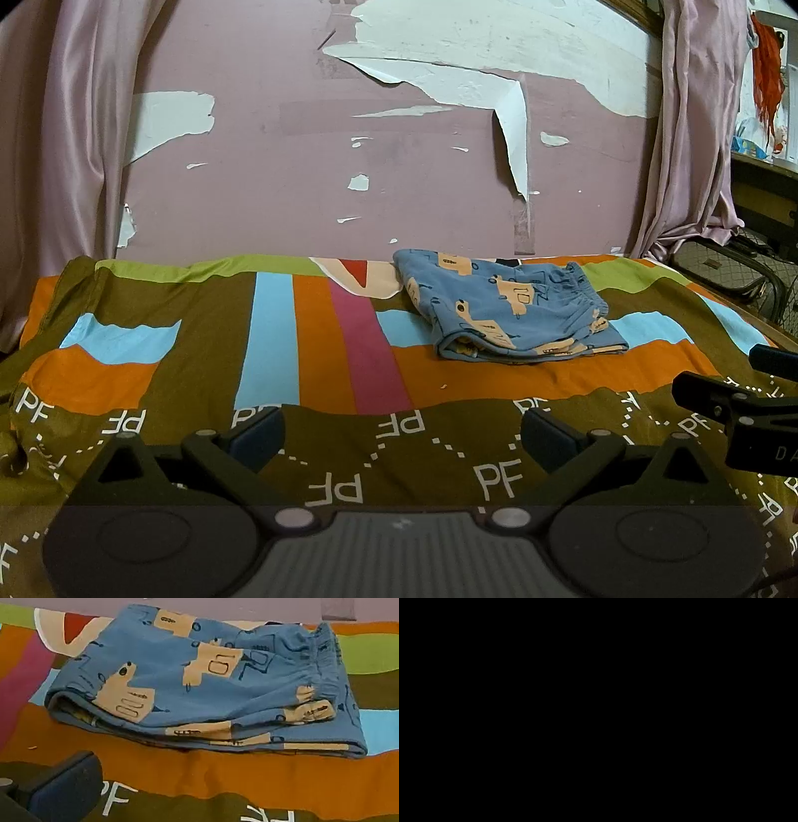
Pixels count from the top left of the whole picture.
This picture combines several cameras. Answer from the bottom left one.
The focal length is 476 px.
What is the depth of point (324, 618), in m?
0.609
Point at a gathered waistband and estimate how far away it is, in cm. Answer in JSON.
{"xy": [328, 661], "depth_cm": 37.3}
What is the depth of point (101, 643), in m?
0.396
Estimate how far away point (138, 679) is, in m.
0.366
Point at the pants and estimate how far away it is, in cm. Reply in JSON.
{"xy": [210, 686], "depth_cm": 35.5}
